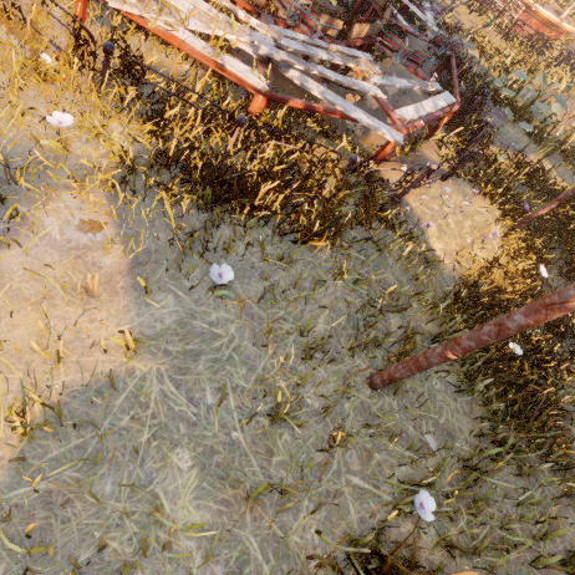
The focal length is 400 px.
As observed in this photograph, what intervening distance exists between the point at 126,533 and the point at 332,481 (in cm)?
176

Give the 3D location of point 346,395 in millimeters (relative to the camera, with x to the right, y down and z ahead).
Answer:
(595, 1094, 4324)

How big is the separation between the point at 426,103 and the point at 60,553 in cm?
957

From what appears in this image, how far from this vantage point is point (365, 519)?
3.74 metres

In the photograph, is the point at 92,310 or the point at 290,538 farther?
the point at 92,310

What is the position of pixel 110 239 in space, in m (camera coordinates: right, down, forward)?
(-1.78, -0.49, 3.83)

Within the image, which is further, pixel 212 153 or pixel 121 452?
pixel 212 153

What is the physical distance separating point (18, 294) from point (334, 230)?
11.7ft

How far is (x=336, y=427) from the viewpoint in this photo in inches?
161

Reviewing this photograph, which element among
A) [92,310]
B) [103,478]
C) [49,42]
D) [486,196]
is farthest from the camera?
[486,196]

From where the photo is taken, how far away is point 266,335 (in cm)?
415

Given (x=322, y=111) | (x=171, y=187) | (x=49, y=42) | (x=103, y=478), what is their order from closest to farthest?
1. (x=103, y=478)
2. (x=171, y=187)
3. (x=49, y=42)
4. (x=322, y=111)

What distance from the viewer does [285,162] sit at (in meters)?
5.71

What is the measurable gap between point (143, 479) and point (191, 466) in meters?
0.38

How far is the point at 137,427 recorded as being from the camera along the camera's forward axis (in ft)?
11.0

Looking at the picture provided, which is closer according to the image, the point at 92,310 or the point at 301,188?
the point at 92,310

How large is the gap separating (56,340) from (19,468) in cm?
96

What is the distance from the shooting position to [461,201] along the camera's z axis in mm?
9258

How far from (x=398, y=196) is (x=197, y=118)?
4.51 metres

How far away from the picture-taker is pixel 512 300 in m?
8.04

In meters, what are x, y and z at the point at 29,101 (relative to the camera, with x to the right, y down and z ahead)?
(-3.31, -2.38, 4.66)

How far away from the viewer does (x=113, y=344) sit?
3631 mm

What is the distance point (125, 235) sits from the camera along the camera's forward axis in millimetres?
3893
